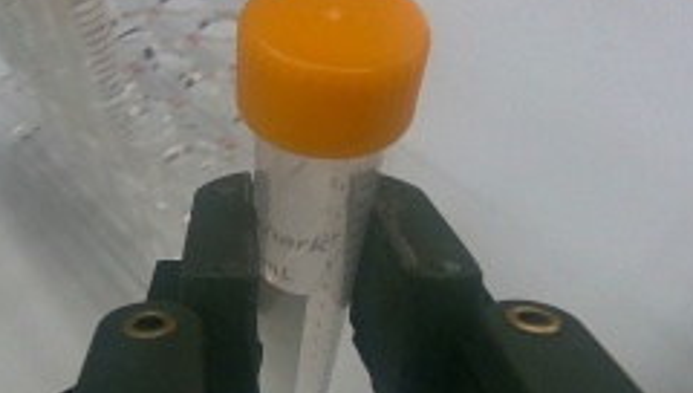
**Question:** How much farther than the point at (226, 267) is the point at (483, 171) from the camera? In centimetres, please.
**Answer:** 19.5

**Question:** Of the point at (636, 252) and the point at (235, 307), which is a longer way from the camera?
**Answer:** point at (636, 252)

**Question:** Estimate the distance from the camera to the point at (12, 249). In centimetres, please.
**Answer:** 22.8

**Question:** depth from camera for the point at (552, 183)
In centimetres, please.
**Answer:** 26.4

